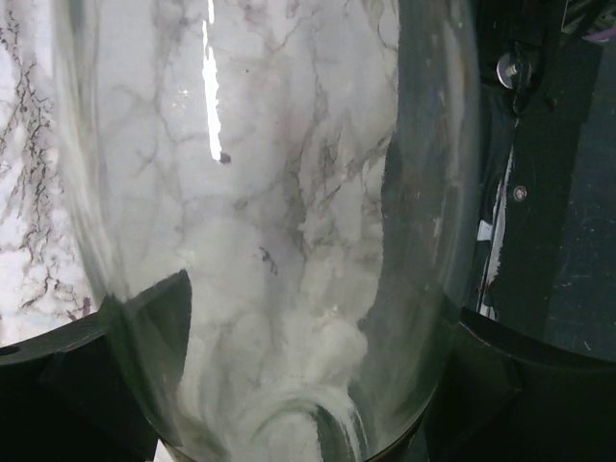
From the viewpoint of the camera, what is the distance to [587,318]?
1.052 feet

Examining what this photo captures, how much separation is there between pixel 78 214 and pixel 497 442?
10.79 inches

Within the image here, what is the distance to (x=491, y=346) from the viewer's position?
79mm

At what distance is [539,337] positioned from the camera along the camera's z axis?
0.314 m

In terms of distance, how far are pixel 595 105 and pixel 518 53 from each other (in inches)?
3.32

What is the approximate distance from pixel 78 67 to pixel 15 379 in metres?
0.264

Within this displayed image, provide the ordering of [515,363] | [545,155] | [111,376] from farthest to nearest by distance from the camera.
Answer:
[545,155]
[111,376]
[515,363]

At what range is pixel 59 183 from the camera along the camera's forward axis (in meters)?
0.254

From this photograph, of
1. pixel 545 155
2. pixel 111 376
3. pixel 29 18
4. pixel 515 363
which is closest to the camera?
pixel 515 363

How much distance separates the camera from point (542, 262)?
312 millimetres

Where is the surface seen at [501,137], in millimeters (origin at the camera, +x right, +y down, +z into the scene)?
(154, -80, 303)

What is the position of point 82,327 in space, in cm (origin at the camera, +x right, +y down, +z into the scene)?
(-5.6, 2.3, 9.2)

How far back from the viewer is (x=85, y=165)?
0.258 m

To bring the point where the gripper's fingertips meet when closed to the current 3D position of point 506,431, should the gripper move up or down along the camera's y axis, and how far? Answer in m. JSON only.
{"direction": "down", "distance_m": 0.017}

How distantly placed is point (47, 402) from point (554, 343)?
14.21 inches

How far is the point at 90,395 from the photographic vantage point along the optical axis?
8.2 cm

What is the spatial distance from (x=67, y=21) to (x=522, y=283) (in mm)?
386

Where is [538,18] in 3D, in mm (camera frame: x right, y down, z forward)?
(181, -173, 298)

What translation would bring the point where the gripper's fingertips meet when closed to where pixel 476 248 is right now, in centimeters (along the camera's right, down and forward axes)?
(14.0, -0.8, 15.4)

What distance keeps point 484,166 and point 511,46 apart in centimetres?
9.6

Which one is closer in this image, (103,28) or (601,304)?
(103,28)

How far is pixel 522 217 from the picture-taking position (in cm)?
30.7

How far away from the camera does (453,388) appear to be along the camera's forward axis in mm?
94

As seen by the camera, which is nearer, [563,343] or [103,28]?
[103,28]

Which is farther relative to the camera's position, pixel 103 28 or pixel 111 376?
pixel 103 28

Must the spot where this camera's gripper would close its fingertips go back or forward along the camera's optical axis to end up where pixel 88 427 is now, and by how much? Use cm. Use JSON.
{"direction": "back", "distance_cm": 6.8}

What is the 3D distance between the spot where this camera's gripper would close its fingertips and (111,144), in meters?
0.195
